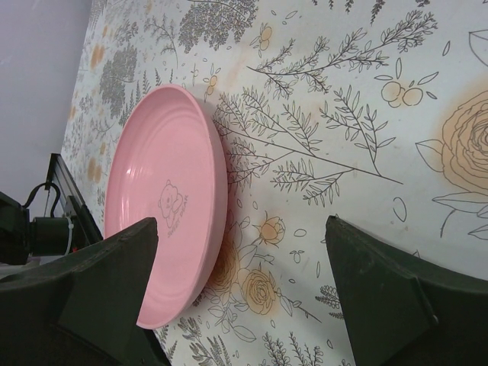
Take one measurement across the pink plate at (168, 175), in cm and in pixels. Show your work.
Real size: about 18.2 cm
Edges: (155, 327), (176, 86)
Size in pixels = sqrt((176 - 155)^2 + (327 - 86)^2) = 242 px
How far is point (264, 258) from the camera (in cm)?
18.5
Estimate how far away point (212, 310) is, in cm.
21.7
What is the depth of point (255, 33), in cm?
21.4
